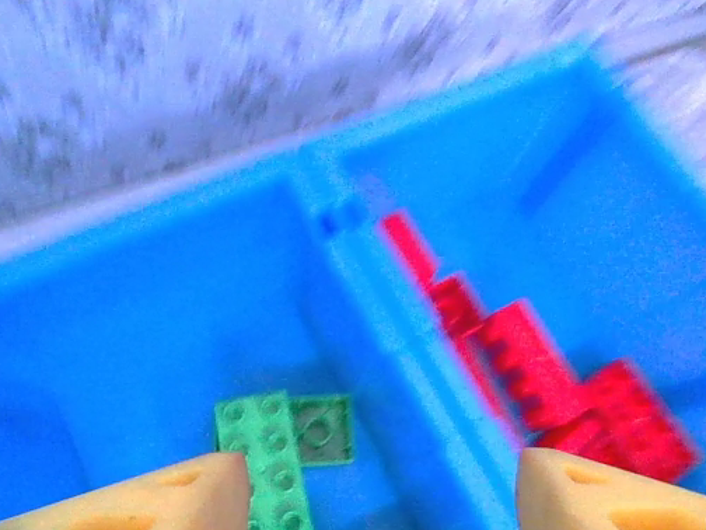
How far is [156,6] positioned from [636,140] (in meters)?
0.224

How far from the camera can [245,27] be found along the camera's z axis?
278mm

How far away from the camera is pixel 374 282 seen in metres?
0.197

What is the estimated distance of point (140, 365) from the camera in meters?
0.282

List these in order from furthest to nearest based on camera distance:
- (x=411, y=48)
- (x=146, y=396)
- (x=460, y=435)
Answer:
(x=411, y=48) → (x=146, y=396) → (x=460, y=435)

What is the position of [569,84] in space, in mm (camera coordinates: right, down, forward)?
(105, -88, 264)

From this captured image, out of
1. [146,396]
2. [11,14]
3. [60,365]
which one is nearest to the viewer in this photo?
[11,14]

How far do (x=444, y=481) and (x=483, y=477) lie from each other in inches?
0.76

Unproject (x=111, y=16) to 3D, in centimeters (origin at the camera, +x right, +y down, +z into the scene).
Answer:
(-10.4, -10.7, 24.1)

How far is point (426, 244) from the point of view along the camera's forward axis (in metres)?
0.326

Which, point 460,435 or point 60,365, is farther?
point 60,365

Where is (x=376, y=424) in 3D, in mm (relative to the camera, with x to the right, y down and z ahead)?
(11, 75, 256)

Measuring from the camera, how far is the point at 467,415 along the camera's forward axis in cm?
18.1

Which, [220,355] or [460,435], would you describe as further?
[220,355]

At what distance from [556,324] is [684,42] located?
0.283 metres

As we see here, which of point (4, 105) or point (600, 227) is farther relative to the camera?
point (600, 227)

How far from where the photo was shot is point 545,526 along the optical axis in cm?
7.6

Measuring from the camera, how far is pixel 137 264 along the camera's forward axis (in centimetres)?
20.9

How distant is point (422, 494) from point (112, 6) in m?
0.246

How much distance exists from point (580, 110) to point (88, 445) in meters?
0.289

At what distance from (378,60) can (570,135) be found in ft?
0.427

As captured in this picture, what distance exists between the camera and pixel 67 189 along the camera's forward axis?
0.325 meters

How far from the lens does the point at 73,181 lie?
32.1cm
